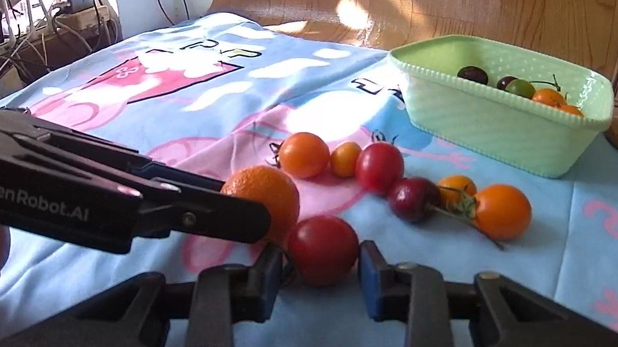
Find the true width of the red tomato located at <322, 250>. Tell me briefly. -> Side to side, the width of the red tomato located at <322, 250> is about 1.1 inches.
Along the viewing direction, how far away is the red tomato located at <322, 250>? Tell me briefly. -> The range from the camera to the red tomato located at <322, 250> is 5.5 inches.
